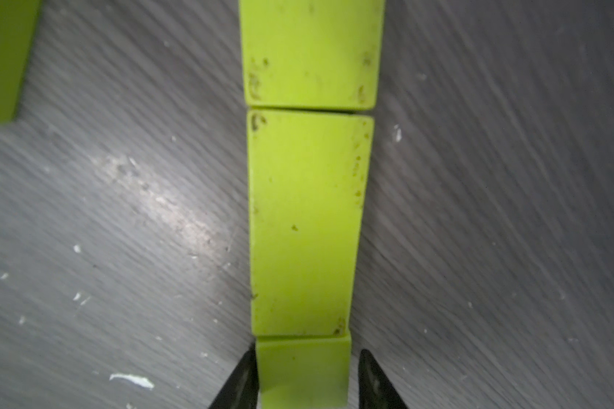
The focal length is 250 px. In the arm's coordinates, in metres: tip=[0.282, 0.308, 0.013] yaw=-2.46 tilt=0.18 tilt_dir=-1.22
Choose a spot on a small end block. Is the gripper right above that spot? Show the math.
Small end block: pixel (302, 373)
Going straight down, the gripper lands at: (315, 360)
Gap right in the picture ≈ -0.004 m
Gap up in the picture ≈ 0.011 m (measured in the arm's xy plane; from this camera angle, the point appears below the landing spot)
Picture right, in the arm's axes = (cos(yaw), sin(yaw)) = (cos(-2.46), sin(-2.46)) = (-0.777, -0.630)
Picture up, in the arm's axes = (-sin(yaw), cos(yaw)) = (0.630, -0.777)
Move = gap right * picture right + gap up * picture up = -0.004 * (-0.777, -0.630) + 0.011 * (0.630, -0.777) = (0.010, -0.006) m
Target = tip + move = (0.282, 0.308) + (0.010, -0.006) = (0.292, 0.302) m
Length of the move = sqrt(0.010^2 + (-0.006)^2) = 0.012 m
Lined up (within 0.02 m)? 0.012 < 0.02, so yes
